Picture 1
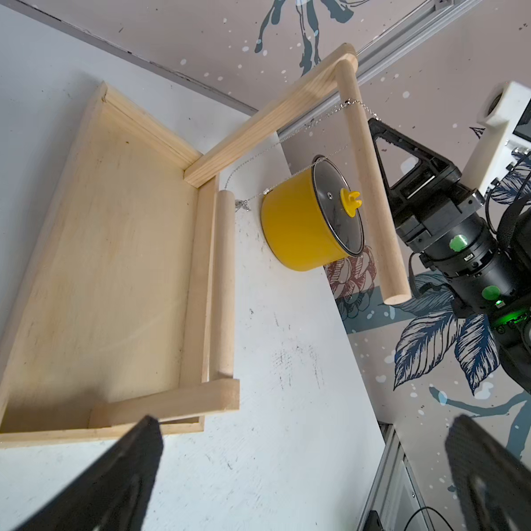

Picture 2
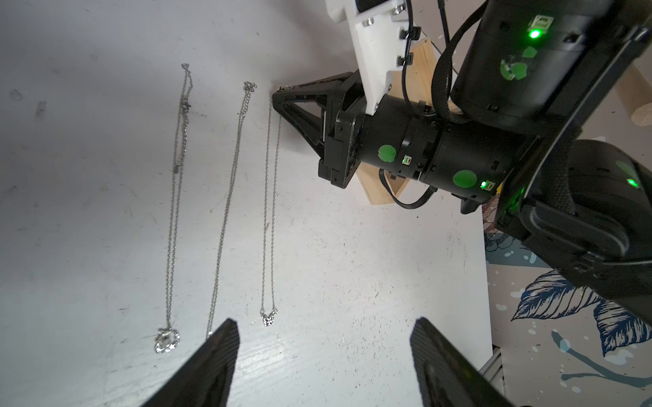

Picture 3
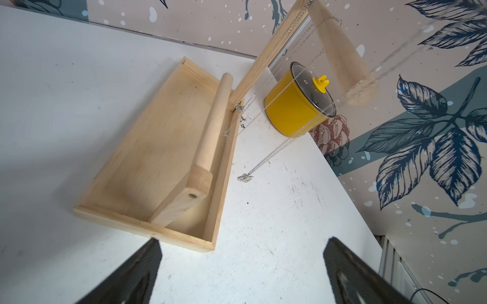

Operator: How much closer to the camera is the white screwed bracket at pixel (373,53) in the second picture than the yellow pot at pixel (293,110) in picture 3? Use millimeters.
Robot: 270
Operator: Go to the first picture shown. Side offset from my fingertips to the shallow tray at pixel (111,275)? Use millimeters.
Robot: left: 182
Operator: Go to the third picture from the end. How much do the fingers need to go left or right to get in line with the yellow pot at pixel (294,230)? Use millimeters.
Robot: left: 14
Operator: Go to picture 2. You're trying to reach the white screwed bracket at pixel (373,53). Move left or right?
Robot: right
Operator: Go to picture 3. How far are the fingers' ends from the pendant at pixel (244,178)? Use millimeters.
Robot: 245
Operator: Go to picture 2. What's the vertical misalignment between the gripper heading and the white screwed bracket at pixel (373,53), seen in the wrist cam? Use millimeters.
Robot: up: 101
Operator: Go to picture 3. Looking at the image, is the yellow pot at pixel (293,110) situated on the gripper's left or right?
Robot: right
